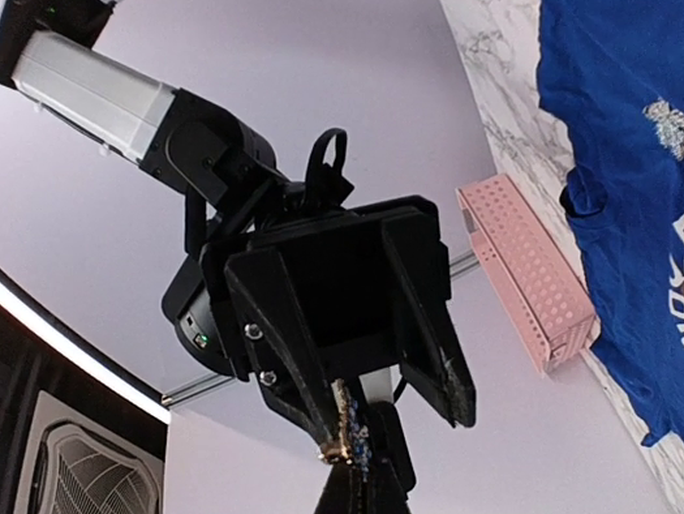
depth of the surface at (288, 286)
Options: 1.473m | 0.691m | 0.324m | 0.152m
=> 0.152m
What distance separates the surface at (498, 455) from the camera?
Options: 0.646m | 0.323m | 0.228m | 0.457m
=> 0.646m
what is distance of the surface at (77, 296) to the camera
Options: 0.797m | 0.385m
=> 0.797m
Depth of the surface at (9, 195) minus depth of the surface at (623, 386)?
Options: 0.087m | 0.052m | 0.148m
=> 0.148m
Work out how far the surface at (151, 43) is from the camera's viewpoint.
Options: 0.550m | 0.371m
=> 0.550m
